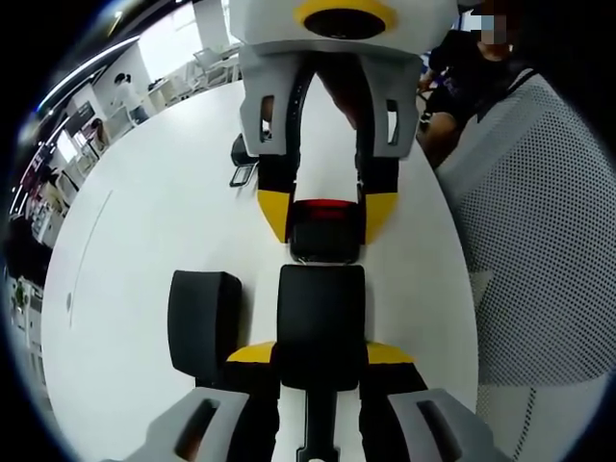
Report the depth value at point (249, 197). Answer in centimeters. 18.9 cm
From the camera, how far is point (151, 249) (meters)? 0.170 m
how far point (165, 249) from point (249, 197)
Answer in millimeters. 106 mm
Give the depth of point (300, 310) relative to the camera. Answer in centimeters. 10.9 cm
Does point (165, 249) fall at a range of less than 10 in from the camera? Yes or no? Yes
